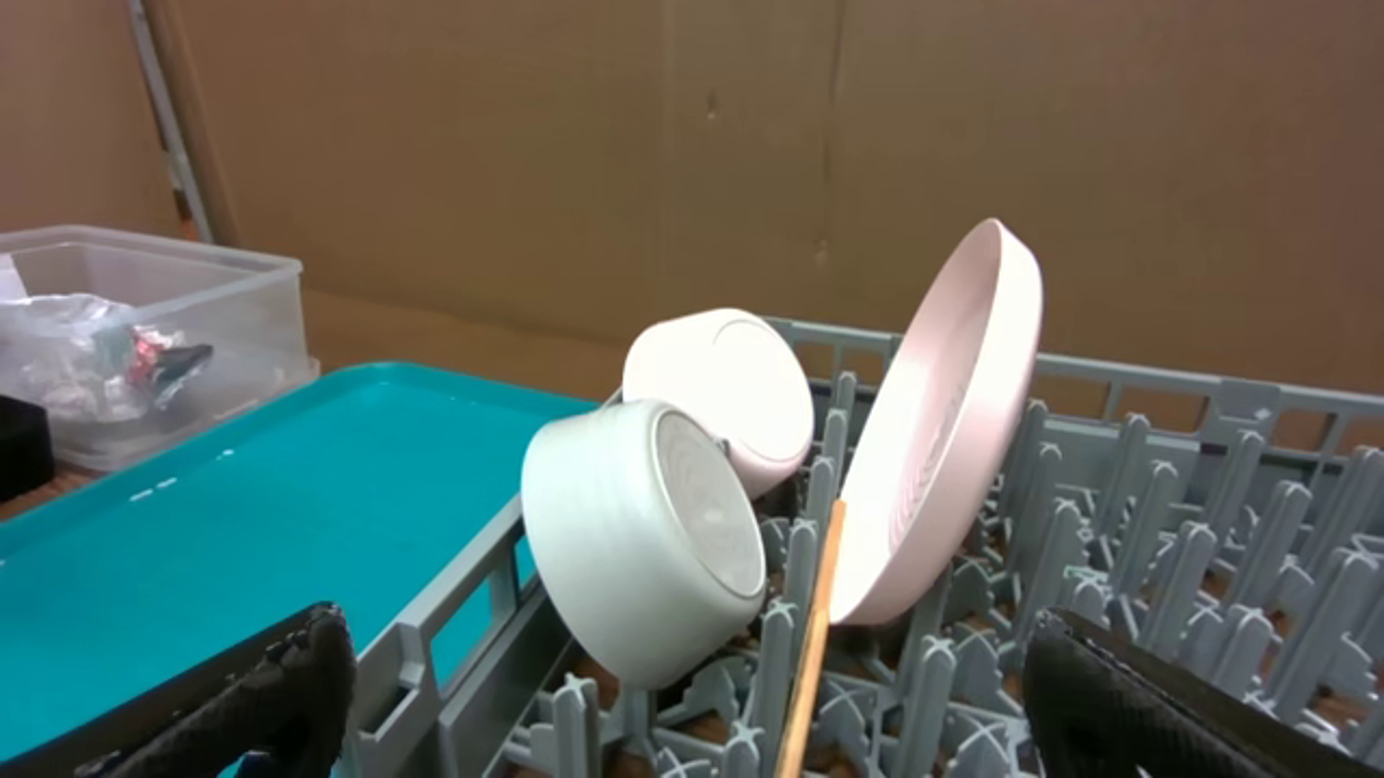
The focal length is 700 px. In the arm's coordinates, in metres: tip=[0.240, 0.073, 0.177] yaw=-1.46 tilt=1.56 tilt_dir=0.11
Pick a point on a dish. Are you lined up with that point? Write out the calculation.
Dish: at (924, 500)
Going straight down, the gripper lands: below the image
Error right in the image ≈ 0.077 m
Error up in the image ≈ 0.115 m
Image right, in the arm's axes = (cos(yaw), sin(yaw)) = (cos(-1.46), sin(-1.46)) = (0.111, -0.994)
Image up, in the arm's axes = (-sin(yaw), cos(yaw)) = (0.994, 0.111)
Move = error right × image right + error up × image up = 0.077 × (0.111, -0.994) + 0.115 × (0.994, 0.111) = (0.123, -0.064) m
Target = tip + move = (0.240, 0.073) + (0.123, -0.064) = (0.363, 0.009) m
Length of the move = √(0.123² + (-0.064)²) = 0.139 m
Lined up (within 0.02 m)? 0.139 ≥ 0.02, so no
